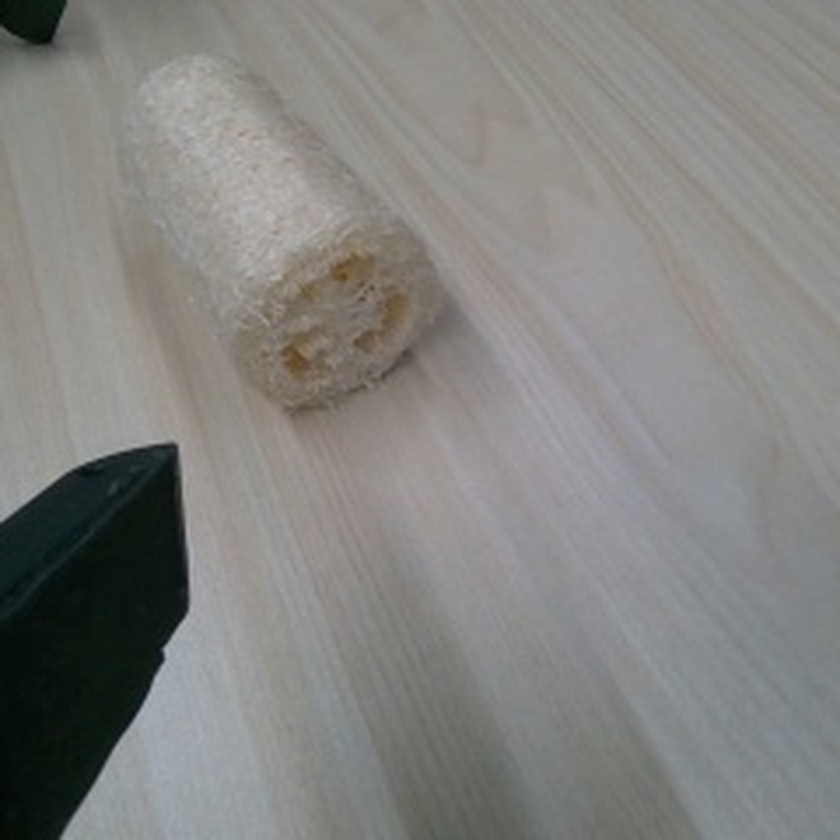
Query: Without touching the camera, which way should the loofah roll be moved sideways so that it's centred horizontally in the frame?
1: left
2: right
Result: 2
Query: So the gripper opens to 2.1 centimeters. Is the loofah roll narrow enough for it?
1: No
2: Yes
Result: 1
